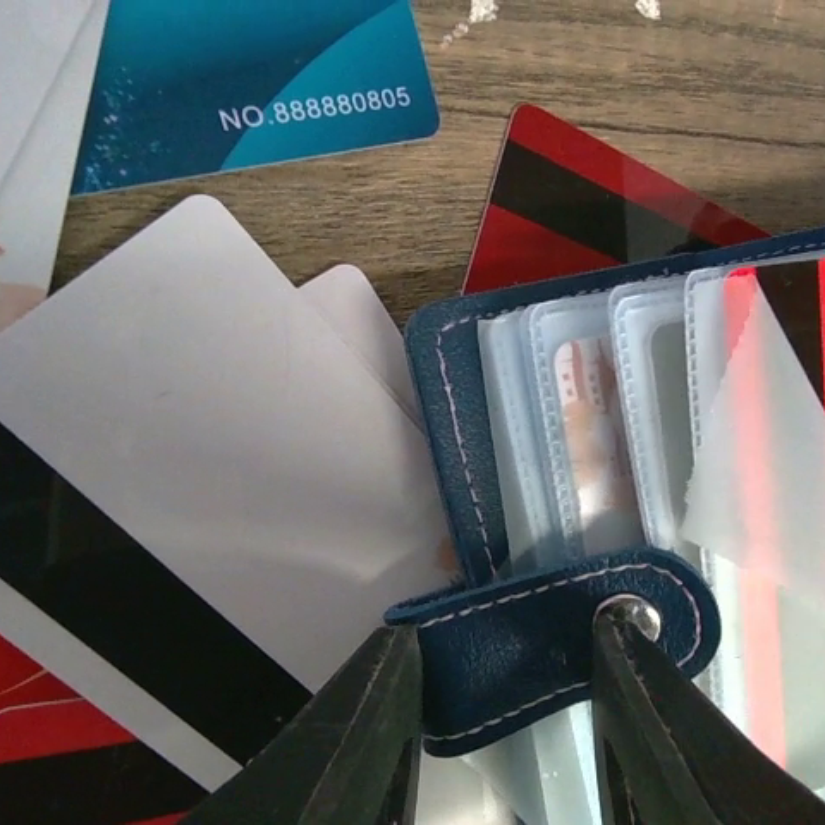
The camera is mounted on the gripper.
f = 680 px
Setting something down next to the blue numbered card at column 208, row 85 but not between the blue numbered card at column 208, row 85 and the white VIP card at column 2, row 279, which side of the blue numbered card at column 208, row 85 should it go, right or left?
Right.
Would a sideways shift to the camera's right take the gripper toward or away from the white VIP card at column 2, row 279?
Away from.
